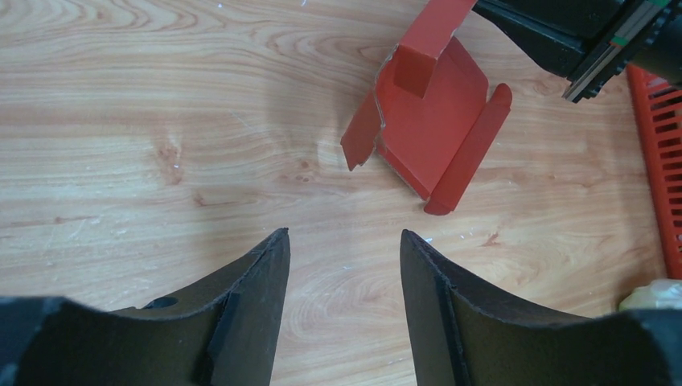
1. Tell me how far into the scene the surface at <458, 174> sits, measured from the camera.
30.5 centimeters
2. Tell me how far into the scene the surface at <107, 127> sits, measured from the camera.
21.2 centimeters
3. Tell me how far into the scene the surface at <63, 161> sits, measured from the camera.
20.2 centimeters
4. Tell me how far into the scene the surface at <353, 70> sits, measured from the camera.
28.5 centimeters
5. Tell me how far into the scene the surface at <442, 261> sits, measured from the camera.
10.8 centimeters
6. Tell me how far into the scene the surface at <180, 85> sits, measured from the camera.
23.1 centimeters
